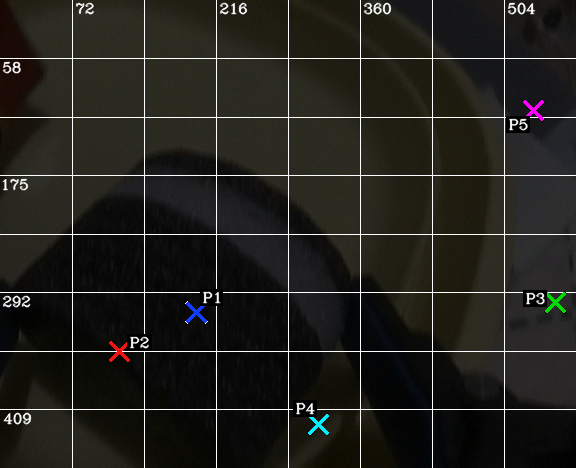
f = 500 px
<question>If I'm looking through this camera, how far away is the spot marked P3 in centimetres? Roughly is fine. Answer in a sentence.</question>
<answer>The range from the camera to the spot marked P3 is 22 cm.</answer>
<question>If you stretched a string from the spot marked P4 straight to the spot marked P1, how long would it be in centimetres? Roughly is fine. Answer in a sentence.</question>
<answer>A string stretched from the spot marked P4 to the spot marked P1 would measure 7 cm.</answer>
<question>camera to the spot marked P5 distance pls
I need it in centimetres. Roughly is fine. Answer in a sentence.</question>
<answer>Along the camera's viewing axis, the spot marked P5 is 29 cm out.</answer>
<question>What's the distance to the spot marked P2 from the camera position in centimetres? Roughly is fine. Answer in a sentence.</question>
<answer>Relative to the camera, the spot marked P2 sits at a depth of 9 cm.</answer>
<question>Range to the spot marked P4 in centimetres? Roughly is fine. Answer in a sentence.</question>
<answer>In camera coordinates, the spot marked P4 has a depth of 14 cm.</answer>
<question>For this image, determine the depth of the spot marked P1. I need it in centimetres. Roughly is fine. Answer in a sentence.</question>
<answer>The spot marked P1 has a depth from the camera of 10 cm.</answer>
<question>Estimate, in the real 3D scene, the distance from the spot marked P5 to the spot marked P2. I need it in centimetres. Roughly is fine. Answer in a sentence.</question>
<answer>Taking depth into account, the spot marked P5 and the spot marked P2 are 29 cm apart.</answer>
